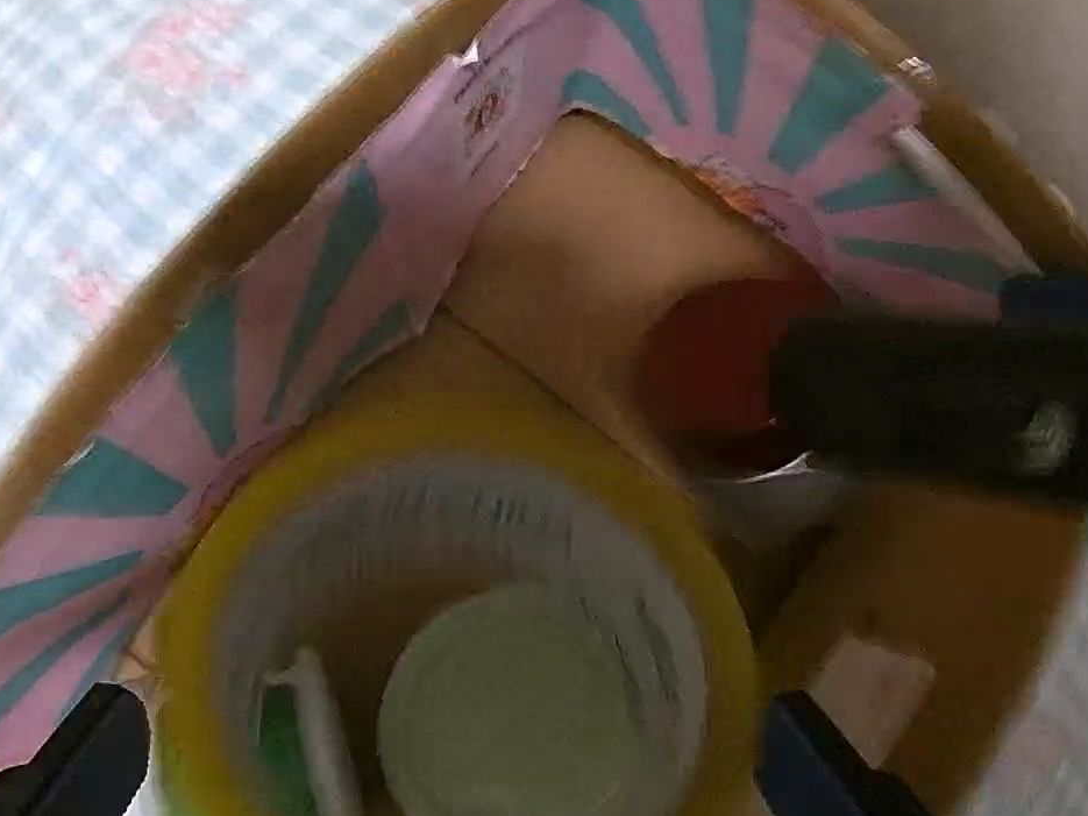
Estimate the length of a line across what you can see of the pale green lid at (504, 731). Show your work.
True span ≈ 5.7 cm
Edge pixels: (380, 759), (632, 704)
Apparent span = √((632 - 380)² + (759 - 704)²) = 258 px
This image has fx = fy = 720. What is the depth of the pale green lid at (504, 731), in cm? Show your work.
Depth = focal length × true span / apparent span = 720 × 5.7 / 258 = 15.9 cm
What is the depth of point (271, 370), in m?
0.151
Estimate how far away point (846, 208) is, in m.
0.152
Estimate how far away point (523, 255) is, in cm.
20.0
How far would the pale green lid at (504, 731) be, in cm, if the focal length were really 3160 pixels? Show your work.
Depth = focal length × true span / apparent span = 3160 × 5.7 / 258 = 69.8 cm
